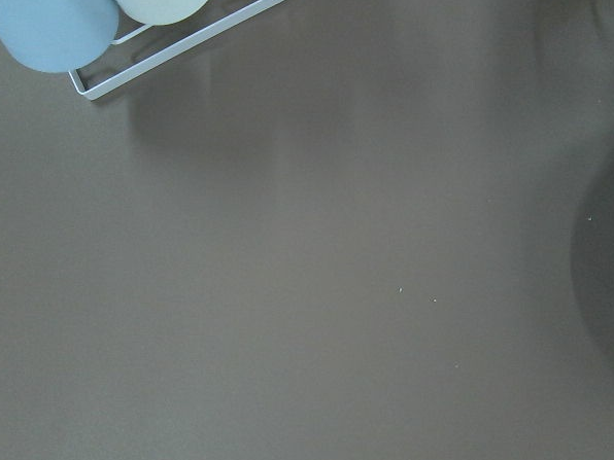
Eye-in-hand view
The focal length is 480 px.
How far away from the viewer does the point at column 121, row 179 sit? Write numbers in words.
thirty-nine centimetres
Can you measure the point at column 473, row 317 to the point at column 91, row 219? Write numbers in words.
thirty-one centimetres
Please verify whether the lens is less than 20 centimetres from the point at column 59, row 284.
no
How far apart, point to point, are the point at column 281, row 47 and the point at column 121, row 179? Write numbers in words.
seventeen centimetres
What's the depth to the point at column 91, row 219? Write numbers in words.
thirty-nine centimetres
